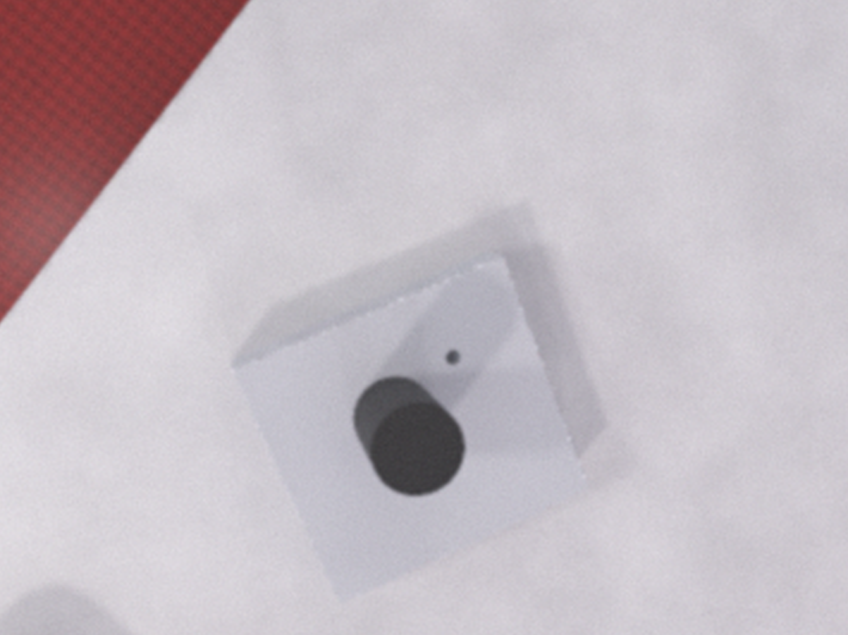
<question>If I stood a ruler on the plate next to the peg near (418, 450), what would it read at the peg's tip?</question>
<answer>5.2 cm.</answer>
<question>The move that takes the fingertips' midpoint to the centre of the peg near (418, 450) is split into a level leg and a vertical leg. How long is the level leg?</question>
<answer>5.0 cm.</answer>
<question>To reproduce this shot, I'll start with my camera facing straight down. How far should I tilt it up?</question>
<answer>13 degrees.</answer>
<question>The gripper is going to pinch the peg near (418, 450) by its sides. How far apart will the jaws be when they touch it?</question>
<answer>3.4 cm.</answer>
